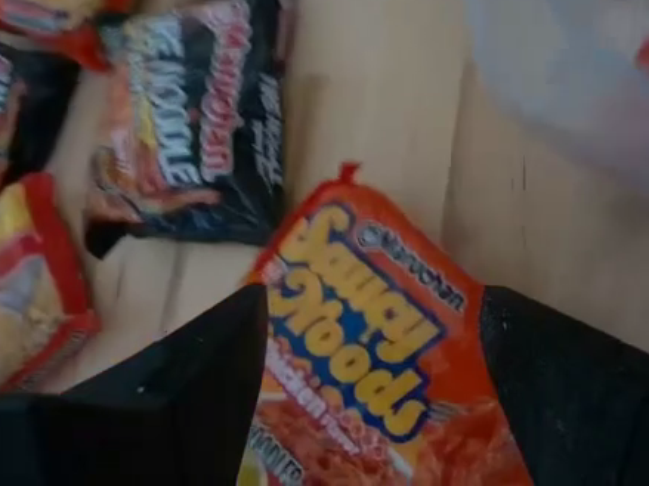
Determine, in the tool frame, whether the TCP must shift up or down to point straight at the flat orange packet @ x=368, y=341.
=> down
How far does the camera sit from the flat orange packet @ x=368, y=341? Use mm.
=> 175
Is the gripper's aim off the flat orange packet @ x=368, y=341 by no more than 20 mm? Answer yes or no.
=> No
